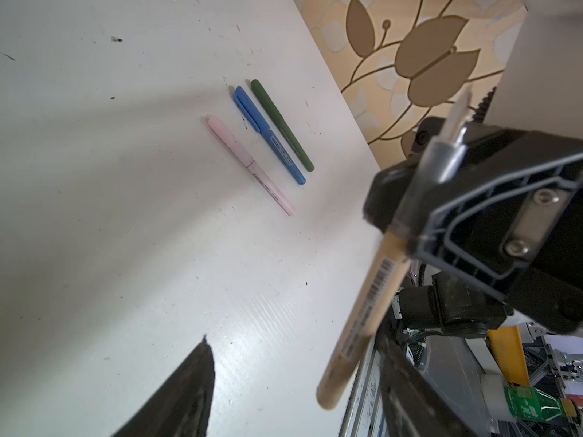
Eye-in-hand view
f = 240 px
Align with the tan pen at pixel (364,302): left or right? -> right
